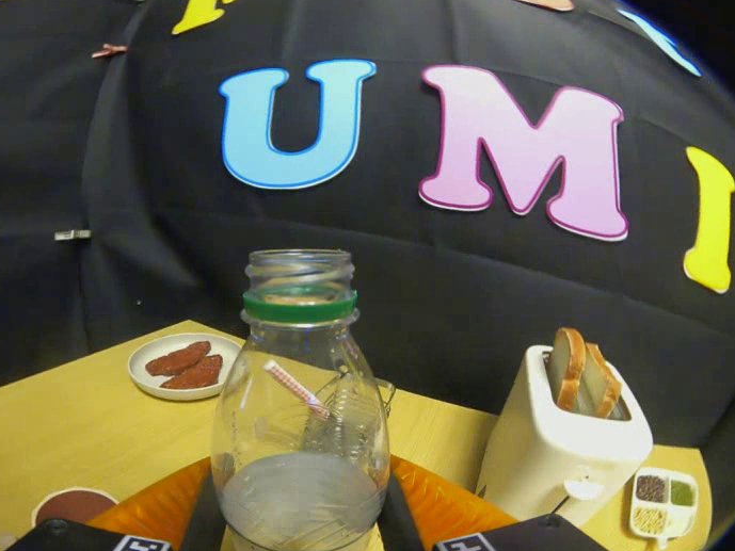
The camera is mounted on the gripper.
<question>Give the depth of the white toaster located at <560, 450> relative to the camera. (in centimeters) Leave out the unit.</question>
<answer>18.3</answer>
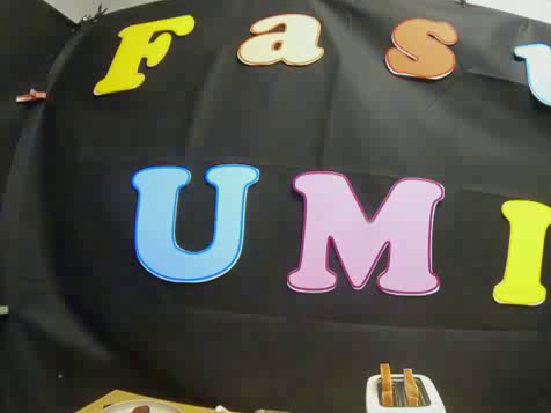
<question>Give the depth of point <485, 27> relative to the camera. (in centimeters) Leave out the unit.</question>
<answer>90.3</answer>
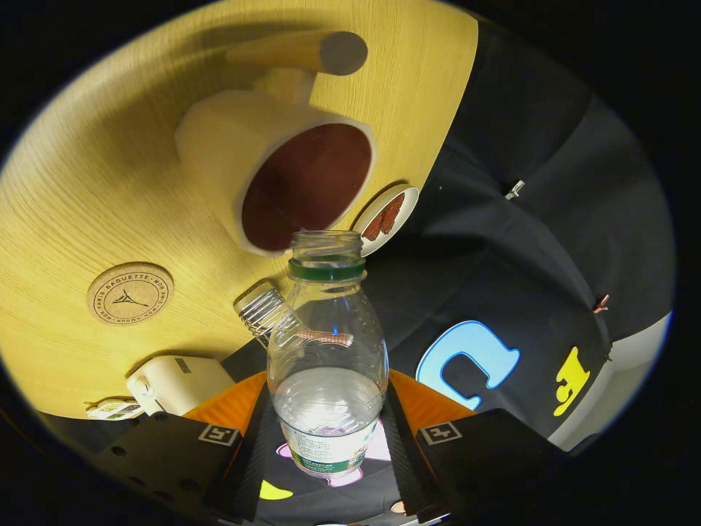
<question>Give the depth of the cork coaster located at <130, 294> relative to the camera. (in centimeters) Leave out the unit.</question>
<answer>18.4</answer>
